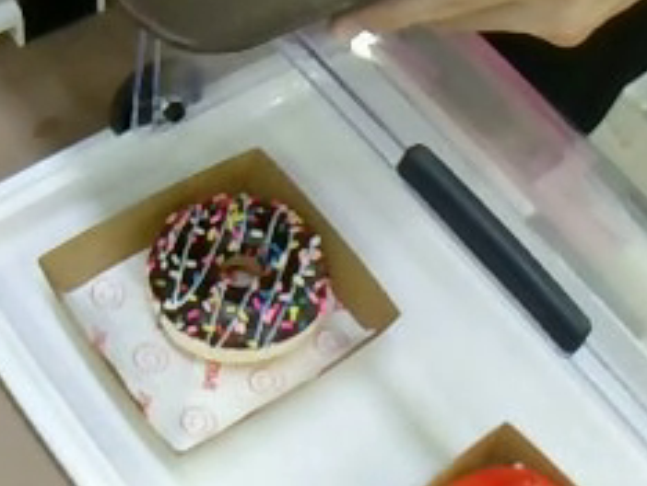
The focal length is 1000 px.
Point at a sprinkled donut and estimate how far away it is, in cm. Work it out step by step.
Pixel: (239, 271)
Opposite edges: (155, 297), (325, 259)
Size in the image = sqrt((325 - 155)^2 + (297 - 259)^2) = 174 px
Actual size: about 8.9 cm
Distance = focal length * actual size / size in the image = 1000 * 8.9 / 174 = 51.1 cm
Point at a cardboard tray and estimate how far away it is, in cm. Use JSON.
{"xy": [504, 445], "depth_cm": 49.5}
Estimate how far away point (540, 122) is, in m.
0.61
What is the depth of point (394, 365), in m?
0.54
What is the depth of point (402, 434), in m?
0.52
